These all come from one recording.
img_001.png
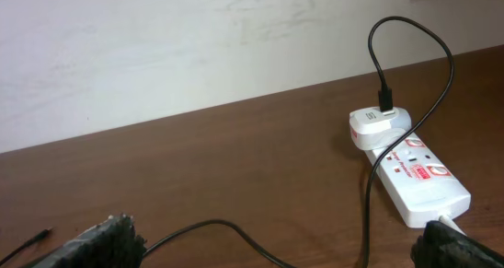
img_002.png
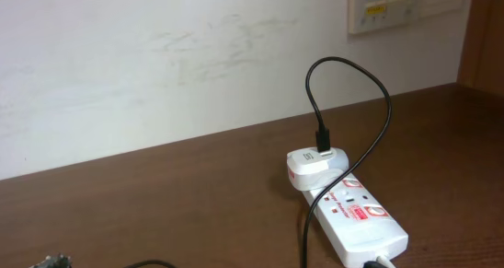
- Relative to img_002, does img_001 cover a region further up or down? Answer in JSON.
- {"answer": "down"}
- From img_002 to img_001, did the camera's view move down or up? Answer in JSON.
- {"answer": "down"}
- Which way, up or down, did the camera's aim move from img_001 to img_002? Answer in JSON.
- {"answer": "up"}
